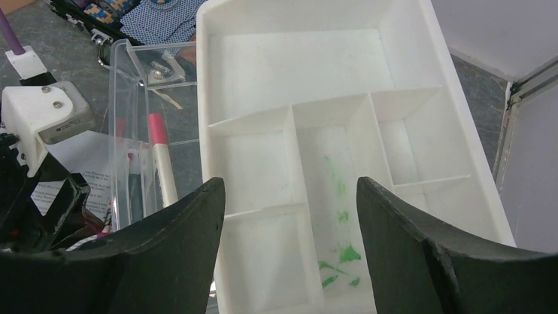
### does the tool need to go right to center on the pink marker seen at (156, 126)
No

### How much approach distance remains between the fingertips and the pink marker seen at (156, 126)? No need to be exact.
Approx. 5 in

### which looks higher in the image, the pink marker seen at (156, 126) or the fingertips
The pink marker seen at (156, 126)

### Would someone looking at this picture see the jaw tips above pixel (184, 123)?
No

